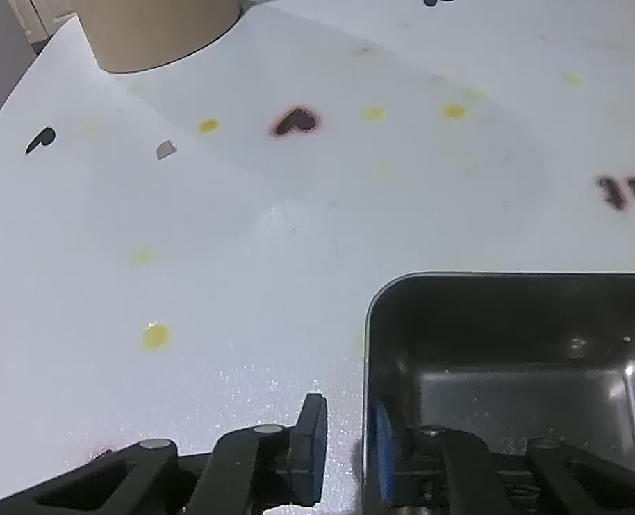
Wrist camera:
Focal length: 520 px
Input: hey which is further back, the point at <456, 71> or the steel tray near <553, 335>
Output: The point at <456, 71>.
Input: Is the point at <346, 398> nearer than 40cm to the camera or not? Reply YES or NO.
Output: YES.
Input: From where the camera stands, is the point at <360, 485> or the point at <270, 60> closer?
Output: The point at <360, 485>.
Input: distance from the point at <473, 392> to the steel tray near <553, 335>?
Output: About 4.2cm.
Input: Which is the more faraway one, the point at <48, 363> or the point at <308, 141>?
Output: The point at <308, 141>.
